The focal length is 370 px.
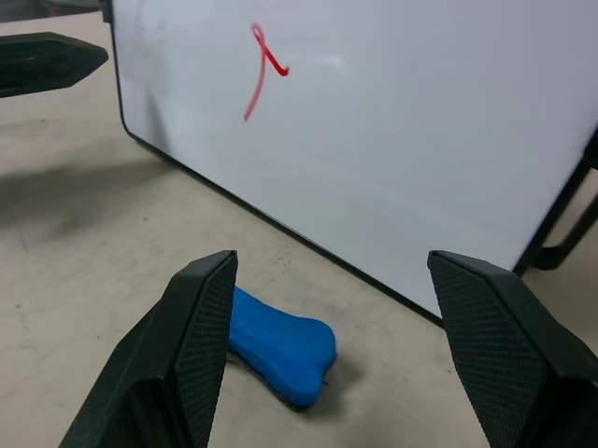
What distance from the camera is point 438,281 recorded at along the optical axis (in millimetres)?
97

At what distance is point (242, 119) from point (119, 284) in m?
0.115

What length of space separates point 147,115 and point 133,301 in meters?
0.156

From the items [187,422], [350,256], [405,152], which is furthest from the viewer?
[350,256]

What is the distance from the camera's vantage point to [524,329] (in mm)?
64

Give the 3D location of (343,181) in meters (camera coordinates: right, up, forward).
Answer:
(0.025, 0.022, 0.189)

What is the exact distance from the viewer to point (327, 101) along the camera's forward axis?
17.8 centimetres

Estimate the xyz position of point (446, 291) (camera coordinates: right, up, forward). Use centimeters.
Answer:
(3.9, -1.7, 9.3)

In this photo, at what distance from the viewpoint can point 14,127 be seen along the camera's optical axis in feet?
1.028

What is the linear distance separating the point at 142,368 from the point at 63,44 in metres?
0.231

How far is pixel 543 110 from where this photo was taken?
0.126 m

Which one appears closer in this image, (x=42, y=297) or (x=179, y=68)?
(x=42, y=297)

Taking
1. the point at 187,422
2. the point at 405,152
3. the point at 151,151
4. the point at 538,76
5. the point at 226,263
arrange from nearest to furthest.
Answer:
the point at 187,422, the point at 226,263, the point at 538,76, the point at 405,152, the point at 151,151

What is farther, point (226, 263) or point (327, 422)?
point (327, 422)

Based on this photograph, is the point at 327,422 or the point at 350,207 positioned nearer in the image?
the point at 327,422

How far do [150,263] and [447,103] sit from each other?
0.169 meters

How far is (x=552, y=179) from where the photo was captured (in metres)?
0.132

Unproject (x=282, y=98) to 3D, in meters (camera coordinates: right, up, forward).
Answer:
(-0.006, 0.066, 0.194)

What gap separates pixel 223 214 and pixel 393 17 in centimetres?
15.0

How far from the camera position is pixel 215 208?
24.5 cm

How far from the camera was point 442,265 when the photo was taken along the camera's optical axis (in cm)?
9.5

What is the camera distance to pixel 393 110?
0.159 m

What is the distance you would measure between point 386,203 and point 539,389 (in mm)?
125
